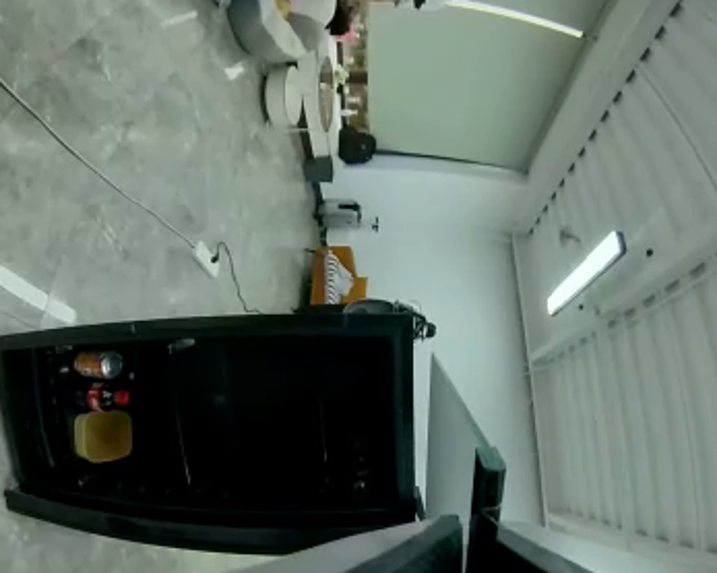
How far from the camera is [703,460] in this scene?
85.4 centimetres

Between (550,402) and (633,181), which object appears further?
(550,402)

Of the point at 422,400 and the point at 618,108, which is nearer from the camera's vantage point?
the point at 618,108

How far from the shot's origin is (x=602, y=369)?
1999mm

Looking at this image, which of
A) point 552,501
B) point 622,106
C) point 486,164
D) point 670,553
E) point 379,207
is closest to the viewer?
point 670,553

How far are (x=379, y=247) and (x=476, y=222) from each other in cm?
129.9

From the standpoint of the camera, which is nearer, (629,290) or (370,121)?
(629,290)

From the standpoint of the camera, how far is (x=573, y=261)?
2659 mm

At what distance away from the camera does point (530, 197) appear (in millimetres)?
3404

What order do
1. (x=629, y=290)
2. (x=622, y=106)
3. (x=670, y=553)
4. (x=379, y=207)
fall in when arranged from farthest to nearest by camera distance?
(x=379, y=207) > (x=622, y=106) > (x=629, y=290) > (x=670, y=553)

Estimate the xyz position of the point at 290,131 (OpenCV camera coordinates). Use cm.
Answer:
(-65.3, -139.3, 293.2)

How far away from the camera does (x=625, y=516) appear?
53.07 inches

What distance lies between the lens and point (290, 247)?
3.039m

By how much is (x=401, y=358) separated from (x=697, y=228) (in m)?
1.865

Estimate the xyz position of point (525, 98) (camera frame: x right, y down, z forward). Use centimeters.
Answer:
(144.3, -191.9, 266.0)

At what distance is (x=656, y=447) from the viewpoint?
1245mm

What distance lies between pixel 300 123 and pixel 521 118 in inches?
84.08

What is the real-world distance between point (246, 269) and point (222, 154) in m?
0.712

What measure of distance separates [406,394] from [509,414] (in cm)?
315.6

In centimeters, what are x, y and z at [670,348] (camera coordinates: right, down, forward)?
(191.4, 28.4, 130.2)

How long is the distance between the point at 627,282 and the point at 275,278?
2720 millimetres

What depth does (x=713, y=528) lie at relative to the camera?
619mm

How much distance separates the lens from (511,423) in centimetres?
289.4
